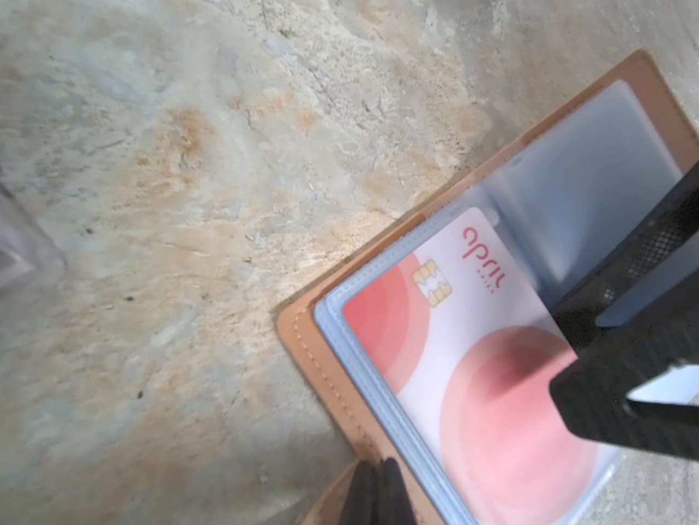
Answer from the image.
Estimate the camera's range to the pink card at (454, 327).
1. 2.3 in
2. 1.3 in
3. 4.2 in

3. 4.2 in

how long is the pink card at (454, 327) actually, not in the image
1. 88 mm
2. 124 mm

1. 88 mm

